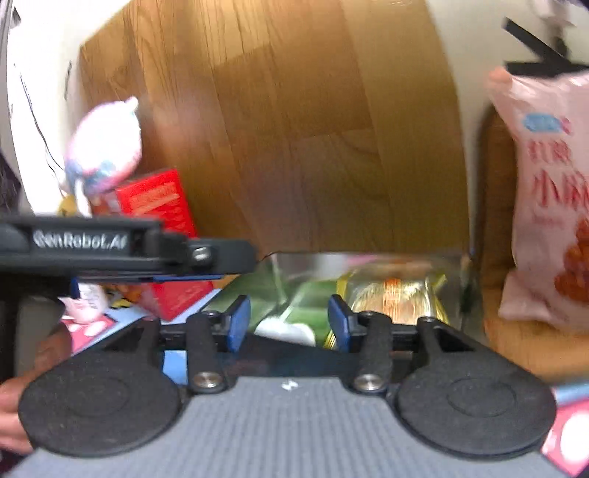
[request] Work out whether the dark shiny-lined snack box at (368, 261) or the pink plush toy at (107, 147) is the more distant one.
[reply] the pink plush toy
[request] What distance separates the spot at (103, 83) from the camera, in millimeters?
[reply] roughly 380 mm
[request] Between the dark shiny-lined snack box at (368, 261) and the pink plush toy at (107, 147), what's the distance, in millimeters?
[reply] roughly 368 mm
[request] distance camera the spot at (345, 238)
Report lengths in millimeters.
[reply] roughly 318 mm
